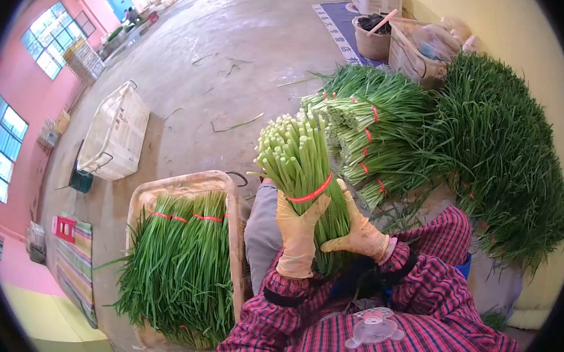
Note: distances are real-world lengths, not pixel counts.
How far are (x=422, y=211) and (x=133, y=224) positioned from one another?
1.200 metres

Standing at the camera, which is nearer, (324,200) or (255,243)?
(324,200)

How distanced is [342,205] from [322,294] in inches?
8.88

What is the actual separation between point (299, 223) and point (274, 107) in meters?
0.909

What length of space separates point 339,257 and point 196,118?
115.4 cm

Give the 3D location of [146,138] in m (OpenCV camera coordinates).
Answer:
(-1.038, -0.279, 1.253)

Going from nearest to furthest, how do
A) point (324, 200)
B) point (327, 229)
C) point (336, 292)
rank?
1. point (324, 200)
2. point (327, 229)
3. point (336, 292)

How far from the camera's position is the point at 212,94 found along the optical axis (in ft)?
4.000

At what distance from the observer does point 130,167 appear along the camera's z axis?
109.9 cm

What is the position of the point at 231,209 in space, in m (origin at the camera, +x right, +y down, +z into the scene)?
(-0.133, 0.091, 0.518)

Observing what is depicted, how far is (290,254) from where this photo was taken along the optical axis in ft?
1.002

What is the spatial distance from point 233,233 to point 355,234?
31.0cm

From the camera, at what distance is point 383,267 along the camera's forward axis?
0.311m

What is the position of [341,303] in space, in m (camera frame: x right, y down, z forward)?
(0.129, 0.280, 0.354)

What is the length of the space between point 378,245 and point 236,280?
0.345 meters

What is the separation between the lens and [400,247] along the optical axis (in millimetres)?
304

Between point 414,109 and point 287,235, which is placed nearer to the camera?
point 287,235

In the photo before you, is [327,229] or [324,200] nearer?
[324,200]

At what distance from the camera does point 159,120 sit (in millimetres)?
1279

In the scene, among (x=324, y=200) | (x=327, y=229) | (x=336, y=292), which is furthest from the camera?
(x=336, y=292)

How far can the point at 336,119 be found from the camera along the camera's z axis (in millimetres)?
684

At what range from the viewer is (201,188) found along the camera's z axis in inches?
25.23

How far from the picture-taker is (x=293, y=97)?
3.569ft
